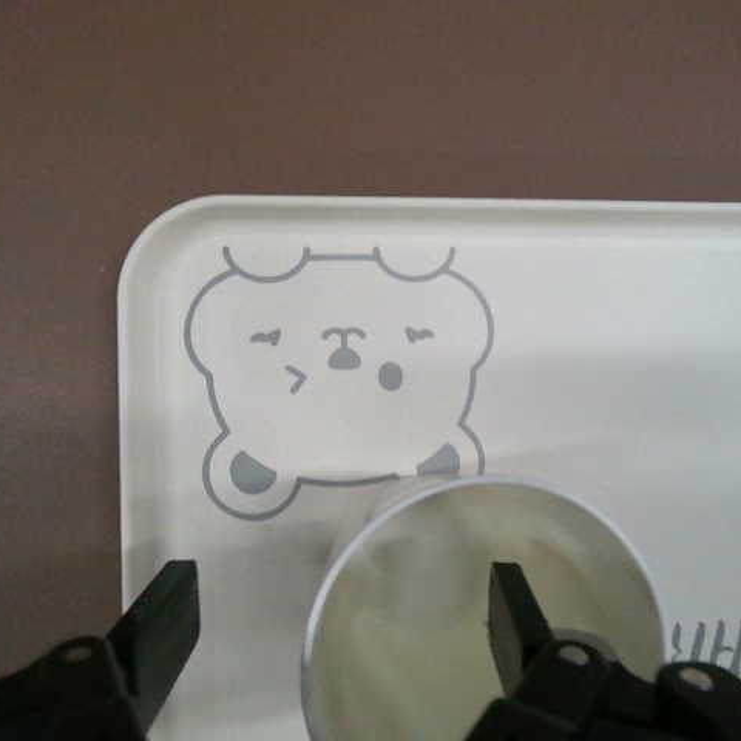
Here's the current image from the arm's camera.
### State the distance between the gripper fingertips and the white cup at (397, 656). Use mm.
44 mm

